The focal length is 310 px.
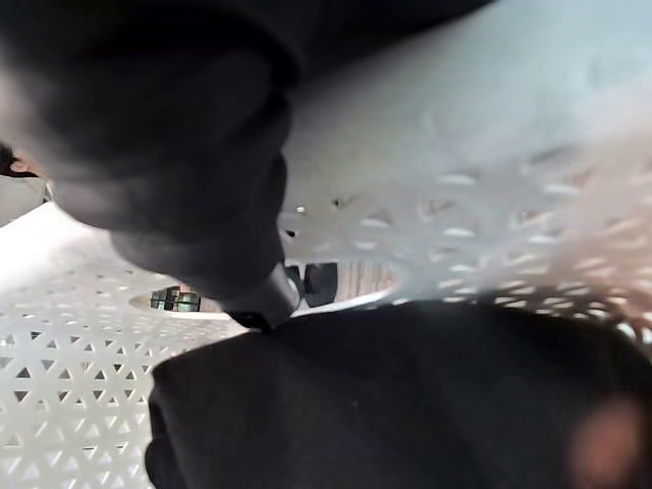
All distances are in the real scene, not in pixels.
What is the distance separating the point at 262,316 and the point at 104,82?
92 millimetres

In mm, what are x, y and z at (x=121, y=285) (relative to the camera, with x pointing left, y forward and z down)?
(95, 150, 15)

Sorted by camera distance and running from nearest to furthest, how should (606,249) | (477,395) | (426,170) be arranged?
(426,170) → (606,249) → (477,395)

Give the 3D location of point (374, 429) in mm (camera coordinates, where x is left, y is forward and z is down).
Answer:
(-21, 112, 64)

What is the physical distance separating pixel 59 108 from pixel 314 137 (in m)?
0.040

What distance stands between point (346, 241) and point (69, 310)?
16.7 centimetres

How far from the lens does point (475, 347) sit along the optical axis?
124 mm

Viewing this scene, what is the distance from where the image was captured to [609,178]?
67 mm

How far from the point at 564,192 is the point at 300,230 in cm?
6.7

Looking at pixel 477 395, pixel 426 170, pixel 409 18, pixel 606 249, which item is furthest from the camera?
pixel 477 395

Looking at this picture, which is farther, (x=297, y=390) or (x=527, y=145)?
(x=297, y=390)

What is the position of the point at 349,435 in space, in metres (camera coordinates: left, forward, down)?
(-0.012, 0.112, 0.066)

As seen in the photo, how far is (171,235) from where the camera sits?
61 mm

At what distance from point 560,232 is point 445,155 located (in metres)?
0.050

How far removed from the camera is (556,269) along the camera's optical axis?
0.103 m

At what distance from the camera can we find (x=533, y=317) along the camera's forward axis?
13.5cm

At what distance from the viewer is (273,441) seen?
118 mm

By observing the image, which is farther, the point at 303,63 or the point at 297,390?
the point at 297,390

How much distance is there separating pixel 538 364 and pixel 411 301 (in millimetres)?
54

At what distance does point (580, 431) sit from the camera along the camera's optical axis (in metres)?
0.108

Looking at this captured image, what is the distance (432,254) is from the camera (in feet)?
0.331

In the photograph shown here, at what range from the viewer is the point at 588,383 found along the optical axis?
0.117 meters

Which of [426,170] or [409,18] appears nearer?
[409,18]
